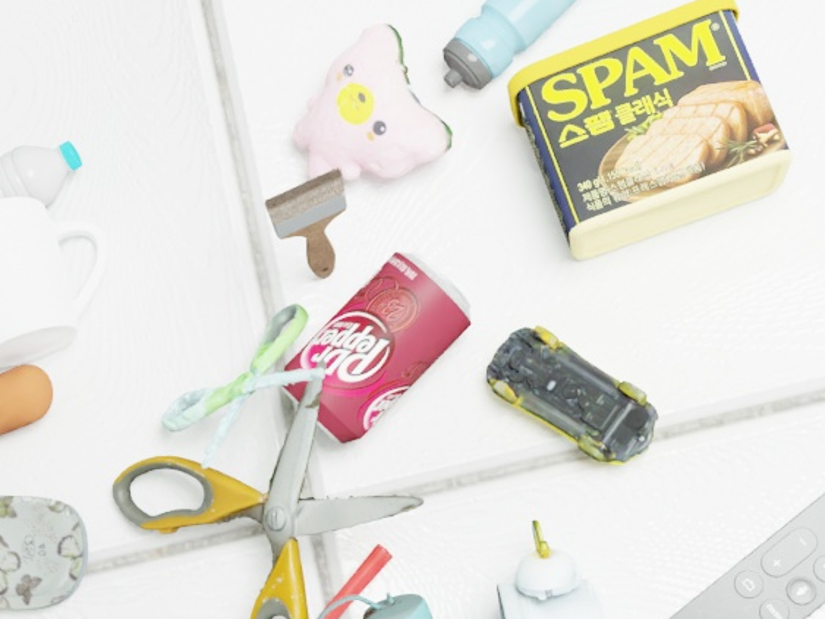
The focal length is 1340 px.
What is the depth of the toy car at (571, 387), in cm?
78.7
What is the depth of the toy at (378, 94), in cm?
84.9
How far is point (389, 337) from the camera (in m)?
0.776
